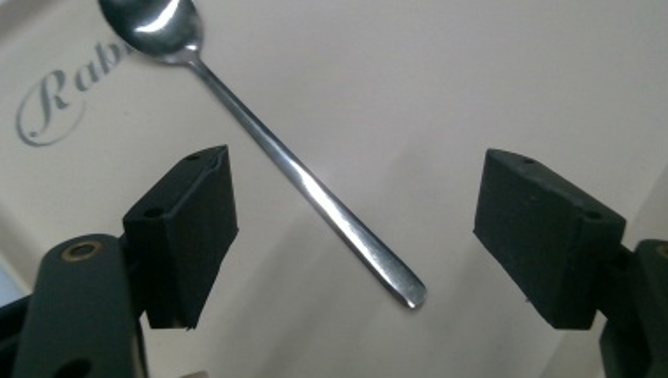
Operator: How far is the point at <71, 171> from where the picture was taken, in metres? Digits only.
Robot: 0.149
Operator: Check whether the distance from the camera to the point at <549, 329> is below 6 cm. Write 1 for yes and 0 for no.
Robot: 0
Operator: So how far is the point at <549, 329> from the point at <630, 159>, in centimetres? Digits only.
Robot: 7.3
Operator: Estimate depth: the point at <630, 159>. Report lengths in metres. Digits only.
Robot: 0.143
